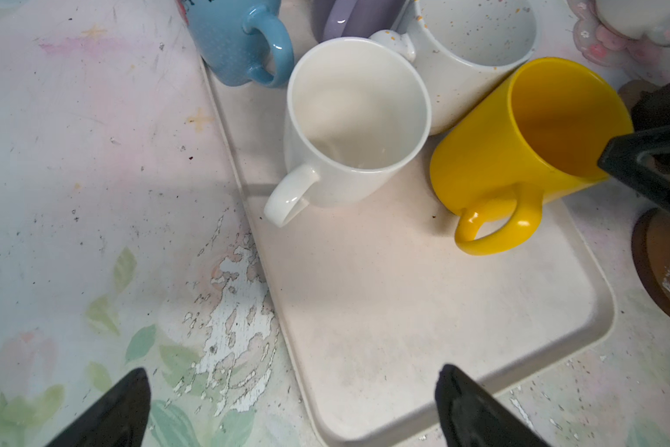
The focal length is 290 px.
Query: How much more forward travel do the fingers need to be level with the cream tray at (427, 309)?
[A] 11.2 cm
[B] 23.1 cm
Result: A
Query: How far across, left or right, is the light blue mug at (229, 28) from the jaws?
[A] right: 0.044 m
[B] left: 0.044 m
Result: B
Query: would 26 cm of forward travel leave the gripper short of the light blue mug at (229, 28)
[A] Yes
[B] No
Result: B
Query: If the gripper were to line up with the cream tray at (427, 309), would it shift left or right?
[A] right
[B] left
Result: A
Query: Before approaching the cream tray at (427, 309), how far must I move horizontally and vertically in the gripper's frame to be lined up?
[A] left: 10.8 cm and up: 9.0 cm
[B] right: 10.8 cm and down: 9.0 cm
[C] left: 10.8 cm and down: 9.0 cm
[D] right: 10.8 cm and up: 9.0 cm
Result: B
